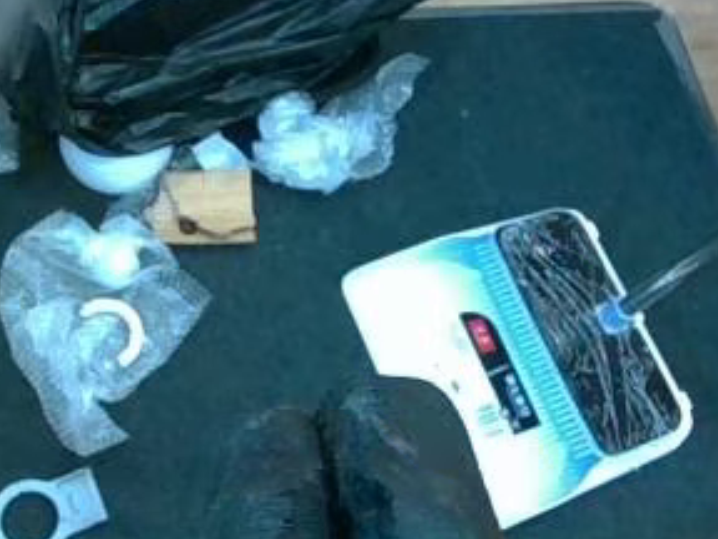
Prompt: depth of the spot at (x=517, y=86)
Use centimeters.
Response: approx. 103.9 centimeters

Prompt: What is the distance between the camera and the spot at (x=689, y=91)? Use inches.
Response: approx. 43.7 inches

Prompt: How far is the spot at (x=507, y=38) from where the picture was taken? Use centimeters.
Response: approx. 106.0 centimeters

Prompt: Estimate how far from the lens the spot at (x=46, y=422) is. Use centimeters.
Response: approx. 76.9 centimeters

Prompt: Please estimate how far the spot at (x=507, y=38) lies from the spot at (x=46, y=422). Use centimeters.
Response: approx. 60.9 centimeters

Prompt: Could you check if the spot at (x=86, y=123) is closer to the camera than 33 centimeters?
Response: no

